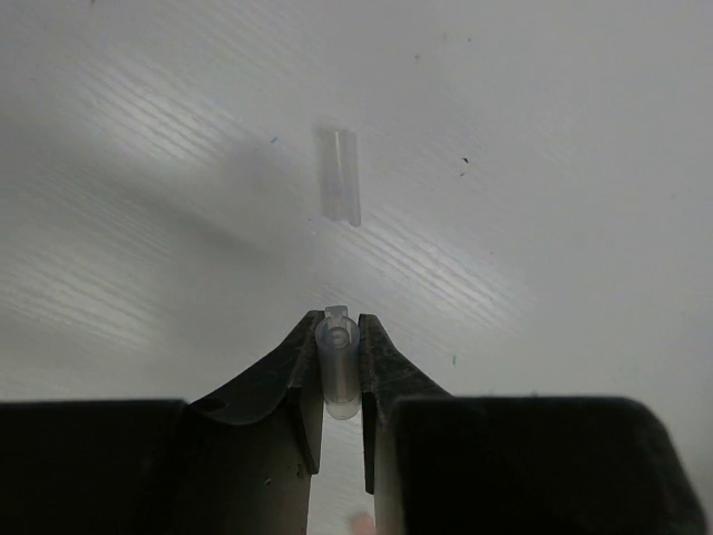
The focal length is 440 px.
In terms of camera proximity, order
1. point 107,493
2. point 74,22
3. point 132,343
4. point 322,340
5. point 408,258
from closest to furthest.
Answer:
point 107,493 → point 322,340 → point 74,22 → point 132,343 → point 408,258

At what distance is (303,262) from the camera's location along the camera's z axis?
0.204 m

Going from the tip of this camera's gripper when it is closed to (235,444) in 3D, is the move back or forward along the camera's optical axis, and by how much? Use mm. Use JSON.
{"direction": "back", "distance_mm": 104}

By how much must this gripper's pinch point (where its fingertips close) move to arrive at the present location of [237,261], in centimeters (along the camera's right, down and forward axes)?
(-4.9, -2.2, 4.6)

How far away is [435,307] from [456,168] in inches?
2.80

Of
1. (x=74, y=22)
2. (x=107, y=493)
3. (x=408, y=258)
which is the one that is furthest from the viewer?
(x=408, y=258)

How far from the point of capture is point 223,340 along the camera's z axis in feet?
0.656

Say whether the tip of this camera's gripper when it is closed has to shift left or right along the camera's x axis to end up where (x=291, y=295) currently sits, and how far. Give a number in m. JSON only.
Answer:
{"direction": "left", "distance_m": 0.026}

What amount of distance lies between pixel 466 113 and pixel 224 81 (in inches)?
4.45

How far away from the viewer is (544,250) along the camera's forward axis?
241 mm

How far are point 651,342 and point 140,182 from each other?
30.8cm

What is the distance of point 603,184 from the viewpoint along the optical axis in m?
0.244

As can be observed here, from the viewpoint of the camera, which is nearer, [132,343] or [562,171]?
[132,343]

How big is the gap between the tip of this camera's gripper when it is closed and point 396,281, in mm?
75

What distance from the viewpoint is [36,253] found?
0.172 m

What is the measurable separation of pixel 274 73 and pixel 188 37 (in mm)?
35

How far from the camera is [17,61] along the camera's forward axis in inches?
6.24

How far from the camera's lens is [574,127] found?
23.2 cm

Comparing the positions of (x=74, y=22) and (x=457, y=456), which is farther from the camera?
(x=74, y=22)

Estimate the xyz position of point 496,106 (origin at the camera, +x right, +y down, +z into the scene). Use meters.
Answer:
(0.068, -0.083, 0.216)

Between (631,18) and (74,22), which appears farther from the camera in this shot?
(631,18)

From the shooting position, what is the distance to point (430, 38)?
20.1 centimetres

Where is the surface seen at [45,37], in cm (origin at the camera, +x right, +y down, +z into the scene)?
(-11.6, -8.7, 16.0)

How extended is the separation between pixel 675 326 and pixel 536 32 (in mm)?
207

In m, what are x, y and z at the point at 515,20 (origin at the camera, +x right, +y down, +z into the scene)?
(0.076, -0.124, 0.211)

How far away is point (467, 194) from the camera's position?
8.71 inches

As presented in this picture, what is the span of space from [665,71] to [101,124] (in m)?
0.287
